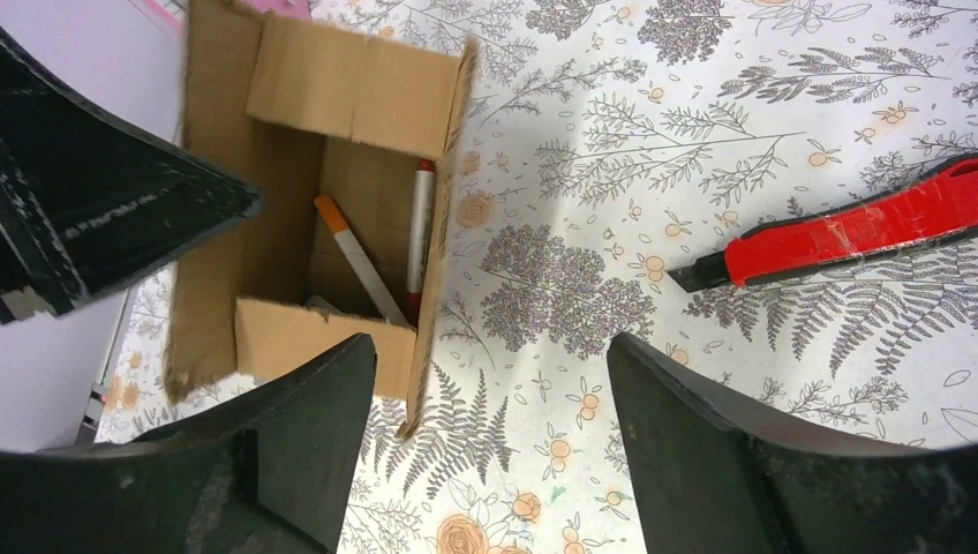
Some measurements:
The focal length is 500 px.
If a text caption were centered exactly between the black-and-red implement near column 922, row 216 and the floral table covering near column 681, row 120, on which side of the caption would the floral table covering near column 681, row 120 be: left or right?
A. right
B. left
B
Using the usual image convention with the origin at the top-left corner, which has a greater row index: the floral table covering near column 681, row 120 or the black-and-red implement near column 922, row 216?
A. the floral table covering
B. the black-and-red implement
B
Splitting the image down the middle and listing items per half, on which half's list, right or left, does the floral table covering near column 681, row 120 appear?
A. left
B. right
B
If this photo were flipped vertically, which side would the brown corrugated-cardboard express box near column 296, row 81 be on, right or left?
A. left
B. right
A
